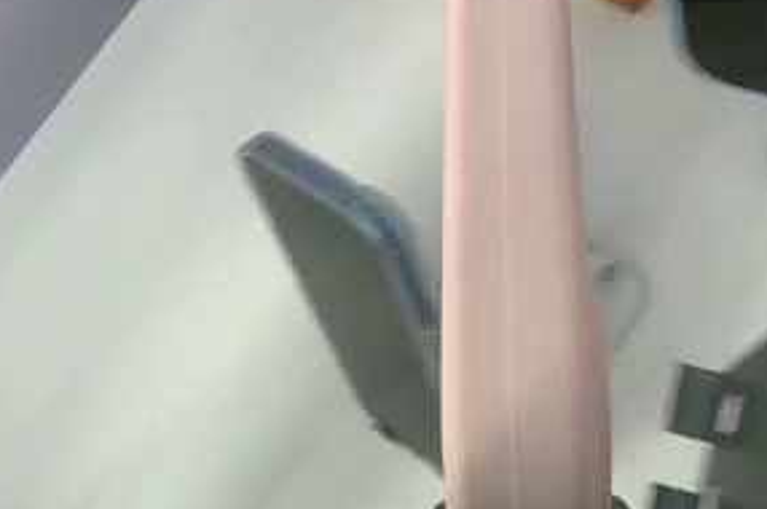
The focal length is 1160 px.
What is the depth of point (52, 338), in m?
0.608
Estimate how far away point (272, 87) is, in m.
0.600
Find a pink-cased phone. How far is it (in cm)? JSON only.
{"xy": [521, 320], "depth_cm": 9.4}
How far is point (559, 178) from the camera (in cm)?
10.2
